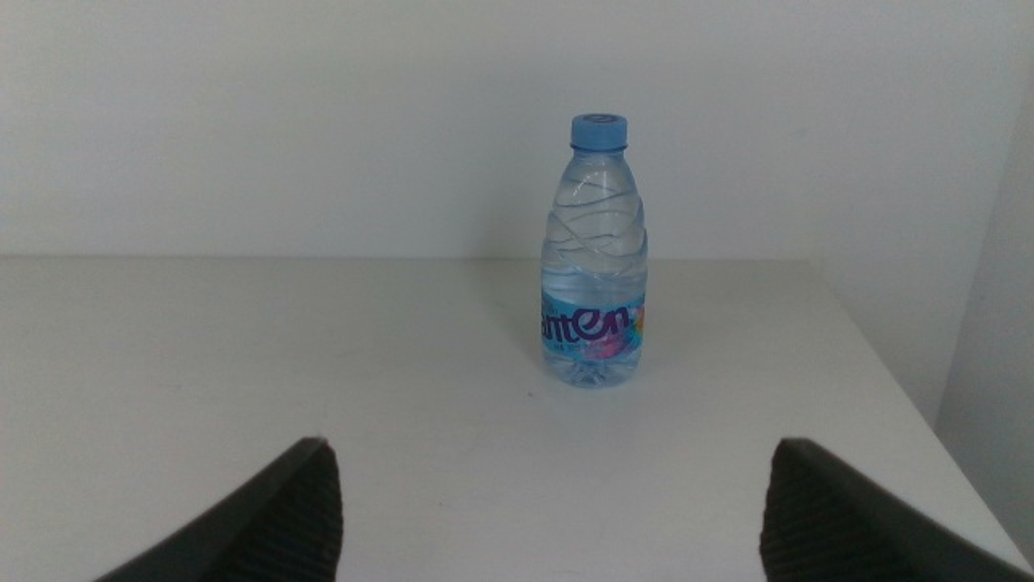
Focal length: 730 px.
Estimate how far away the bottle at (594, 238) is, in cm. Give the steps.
Physical size ≈ 16.6 cm
Opposite edges: (594, 113), (594, 387)
Size in pixels = 387 - 113 = 274 px
Depth = focal length × physical size / size in pixels = 730 × 16.6 / 274 = 44.2 cm
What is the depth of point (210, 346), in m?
0.516
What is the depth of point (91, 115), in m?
0.610
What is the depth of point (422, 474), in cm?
38.7
